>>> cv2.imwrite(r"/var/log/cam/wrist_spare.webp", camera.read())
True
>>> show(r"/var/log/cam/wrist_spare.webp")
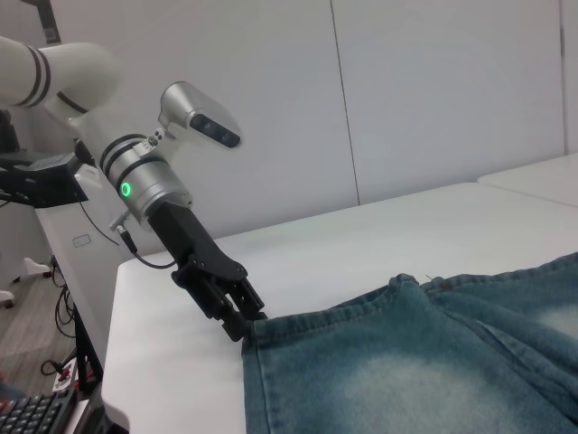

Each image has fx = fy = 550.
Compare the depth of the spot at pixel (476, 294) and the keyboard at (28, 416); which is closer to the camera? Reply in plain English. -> Of the spot at pixel (476, 294) and the keyboard at (28, 416), nearest the camera position is the keyboard at (28, 416).
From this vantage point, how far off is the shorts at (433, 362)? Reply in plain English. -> The shorts at (433, 362) appears at a camera distance of 42.9 cm.
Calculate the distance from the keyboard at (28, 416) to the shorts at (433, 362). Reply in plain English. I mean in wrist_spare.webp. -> The segment joining the keyboard at (28, 416) and the shorts at (433, 362) has a length of 33.6 cm.
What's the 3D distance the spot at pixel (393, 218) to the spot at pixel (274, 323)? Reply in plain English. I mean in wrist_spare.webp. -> A string stretched from the spot at pixel (393, 218) to the spot at pixel (274, 323) would measure 35.5 cm.
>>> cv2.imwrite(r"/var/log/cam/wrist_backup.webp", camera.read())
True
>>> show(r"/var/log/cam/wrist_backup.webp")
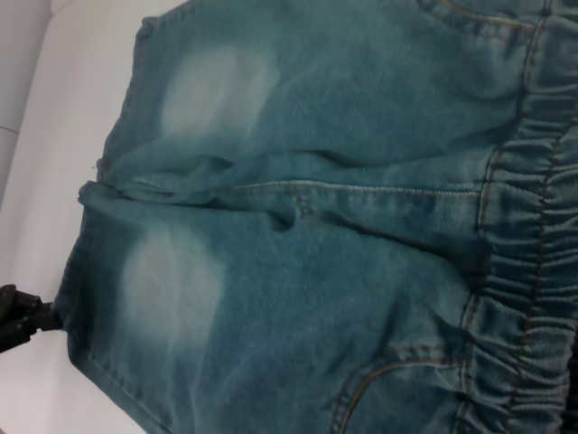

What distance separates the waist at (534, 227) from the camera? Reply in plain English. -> The distance from the camera to the waist at (534, 227) is 24.6 cm.
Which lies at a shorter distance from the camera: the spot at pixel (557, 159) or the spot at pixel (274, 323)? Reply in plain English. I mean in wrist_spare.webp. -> Of the spot at pixel (274, 323) and the spot at pixel (557, 159), the one nearer the lens is the spot at pixel (274, 323).
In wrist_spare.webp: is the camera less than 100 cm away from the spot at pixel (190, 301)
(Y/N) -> Y
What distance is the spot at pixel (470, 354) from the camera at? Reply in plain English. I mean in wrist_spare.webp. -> The camera sees the spot at pixel (470, 354) at a depth of 41.8 cm.
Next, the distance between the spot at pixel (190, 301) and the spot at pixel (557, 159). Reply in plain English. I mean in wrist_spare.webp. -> Straight-line distance, the spot at pixel (190, 301) to the spot at pixel (557, 159): 70.8 cm.
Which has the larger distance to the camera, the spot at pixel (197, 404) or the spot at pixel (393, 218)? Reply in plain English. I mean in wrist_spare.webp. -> Comparing the spot at pixel (393, 218) and the spot at pixel (197, 404), the more distant object is the spot at pixel (393, 218).
